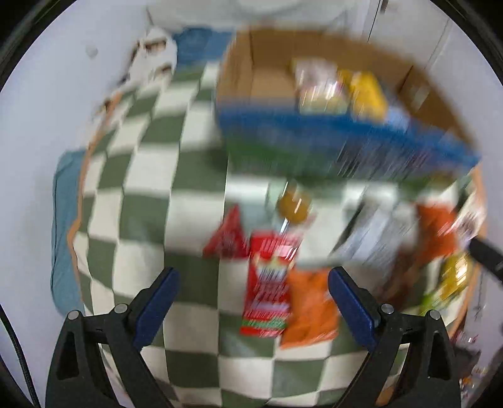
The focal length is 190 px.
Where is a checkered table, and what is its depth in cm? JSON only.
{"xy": [141, 195], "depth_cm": 22.6}
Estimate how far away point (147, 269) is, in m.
0.208
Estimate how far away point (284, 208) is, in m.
0.213
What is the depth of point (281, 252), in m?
0.208
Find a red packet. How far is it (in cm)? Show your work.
Position in the image: (267, 301)
Endpoints: (246, 282), (288, 287)
Size in the image = √((288 - 246)² + (287 - 282)²) = 42 px
True size ≈ 4.6 cm
Depth = focal length × true size / size in the image = 190 × 4.6 / 42 = 20.8 cm
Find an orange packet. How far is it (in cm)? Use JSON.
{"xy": [311, 311], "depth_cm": 18.7}
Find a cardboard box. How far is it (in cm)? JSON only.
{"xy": [251, 75], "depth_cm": 25.7}
